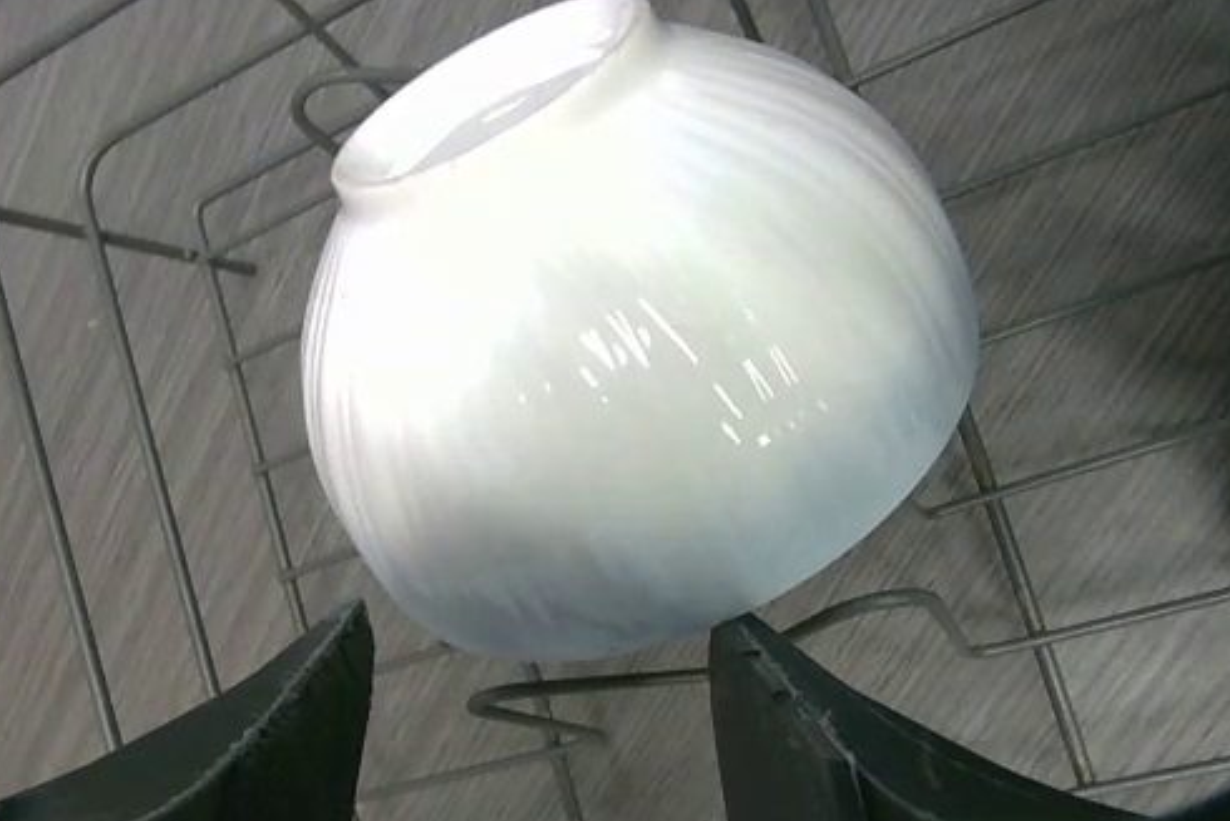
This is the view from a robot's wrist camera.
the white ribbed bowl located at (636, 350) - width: 9.8 centimeters
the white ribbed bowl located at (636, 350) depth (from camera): 12.5 centimeters
